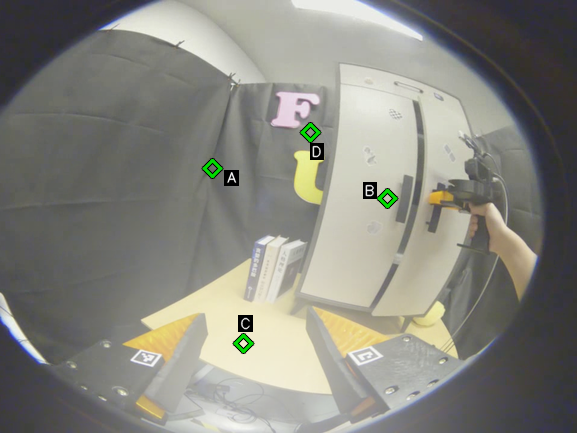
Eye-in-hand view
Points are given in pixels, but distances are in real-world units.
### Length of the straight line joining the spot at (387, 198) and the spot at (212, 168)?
98.4 cm

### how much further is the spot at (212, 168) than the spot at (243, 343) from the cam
61.5 cm

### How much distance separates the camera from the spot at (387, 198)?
53.3 cm

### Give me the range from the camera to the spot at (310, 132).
106.2 cm

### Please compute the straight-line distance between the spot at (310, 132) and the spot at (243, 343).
121.4 cm

